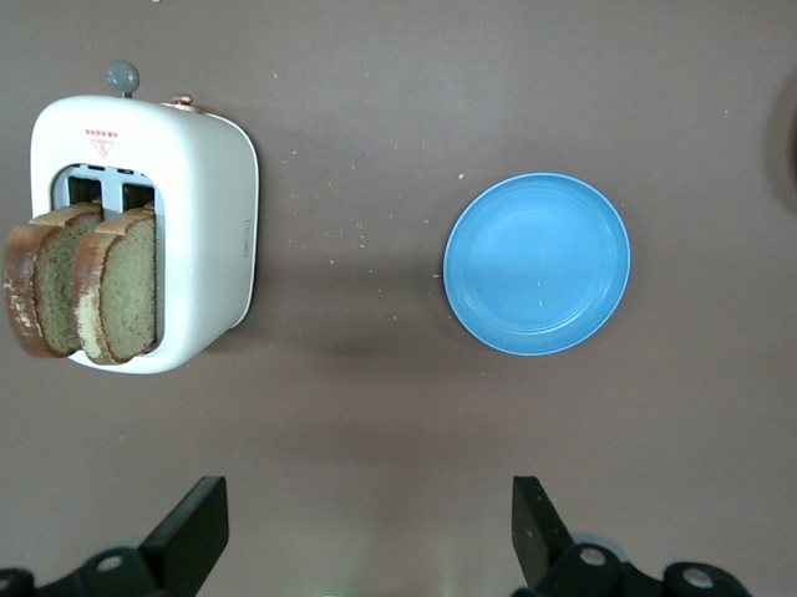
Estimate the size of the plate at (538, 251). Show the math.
True size ≈ 19.9 cm
Edge pixels: (443, 264), (629, 264)
Size in pixels = 629 - 443 = 186 px
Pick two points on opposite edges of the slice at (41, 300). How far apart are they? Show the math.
True size ≈ 10.3 cm
Edge pixels: (32, 354), (57, 210)
Size in pixels = √((57 - 32)² + (354 - 210)²) = 146 px
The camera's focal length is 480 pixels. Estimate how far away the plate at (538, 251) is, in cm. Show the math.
Depth = focal length × true size / size in pixels = 480 × 19.9 / 186 = 51.4 cm
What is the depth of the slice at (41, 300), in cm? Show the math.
Depth = focal length × true size / size in pixels = 480 × 10.3 / 146 = 33.9 cm
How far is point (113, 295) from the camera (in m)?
0.330
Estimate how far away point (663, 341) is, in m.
0.558
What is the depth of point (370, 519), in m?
0.633
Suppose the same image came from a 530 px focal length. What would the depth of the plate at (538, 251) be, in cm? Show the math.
Depth = focal length × true size / size in pixels = 530 × 19.9 / 186 = 56.7 cm
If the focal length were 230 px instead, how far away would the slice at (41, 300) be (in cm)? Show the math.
Depth = focal length × true size / size in pixels = 230 × 10.3 / 146 = 16.2 cm
